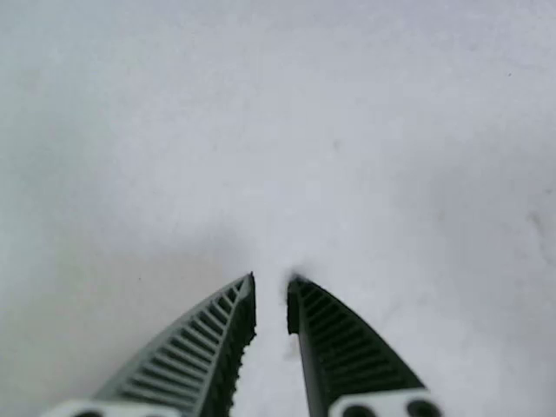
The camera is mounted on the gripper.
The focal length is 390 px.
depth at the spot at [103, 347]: 15.2 centimeters
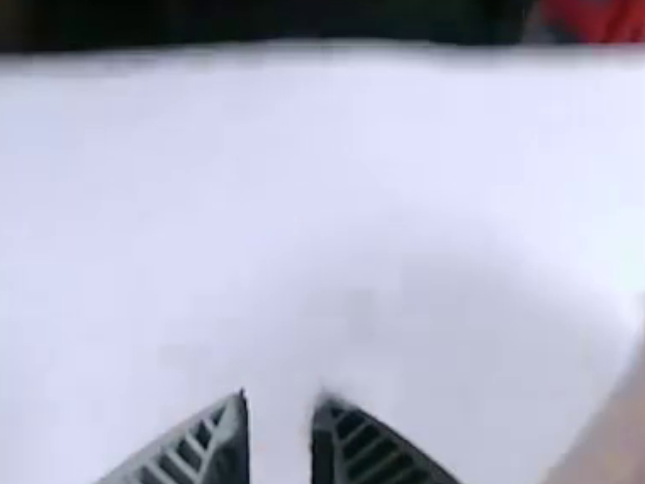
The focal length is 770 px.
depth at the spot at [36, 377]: 26.8 centimeters
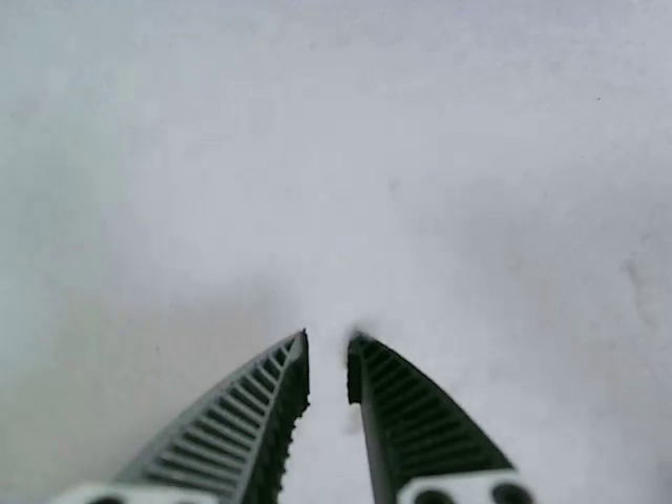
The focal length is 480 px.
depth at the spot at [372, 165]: 18.5 centimeters
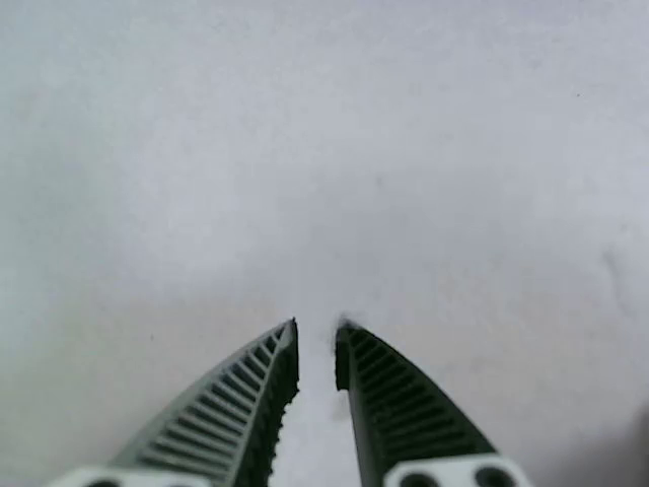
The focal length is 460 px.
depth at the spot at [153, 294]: 16.5 centimeters
